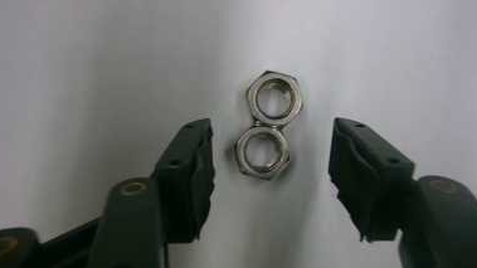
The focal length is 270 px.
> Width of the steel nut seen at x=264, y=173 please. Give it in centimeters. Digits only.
2.2
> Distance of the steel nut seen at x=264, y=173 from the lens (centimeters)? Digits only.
11.2
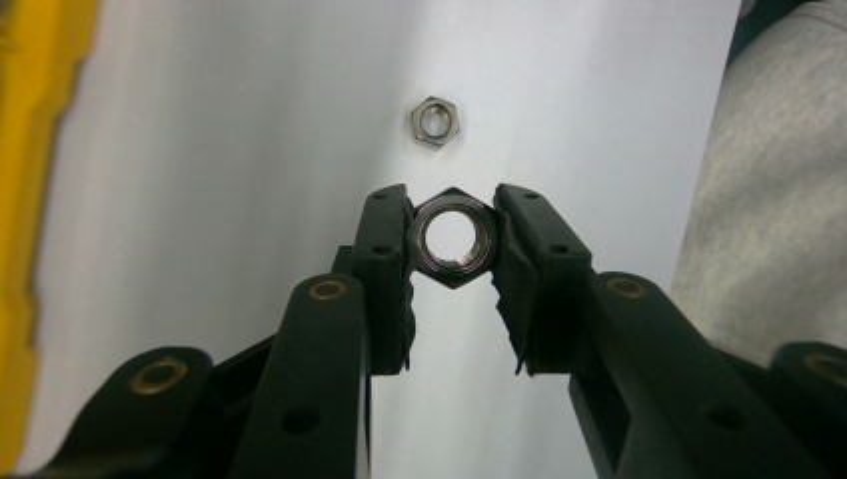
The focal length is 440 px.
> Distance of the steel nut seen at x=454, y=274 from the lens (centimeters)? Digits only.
10.2
